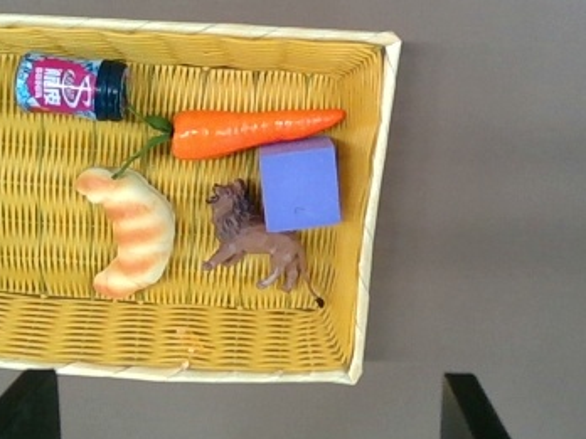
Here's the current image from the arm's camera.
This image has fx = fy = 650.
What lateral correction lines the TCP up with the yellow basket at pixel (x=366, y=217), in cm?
right: 6.4
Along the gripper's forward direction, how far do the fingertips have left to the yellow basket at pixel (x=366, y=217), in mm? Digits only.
336
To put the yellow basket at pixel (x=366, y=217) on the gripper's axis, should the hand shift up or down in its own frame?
down
